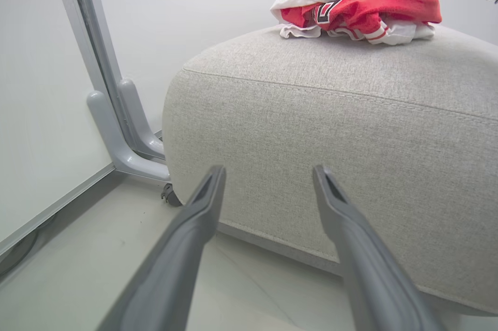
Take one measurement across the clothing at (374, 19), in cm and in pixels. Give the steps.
Actual size ≈ 22.2 cm
Endpoints: (277, 19), (441, 19)
Apparent size = 441 - 277 = 164 px
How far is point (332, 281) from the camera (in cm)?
39.9
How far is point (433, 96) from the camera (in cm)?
20.4
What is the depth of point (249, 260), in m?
0.429
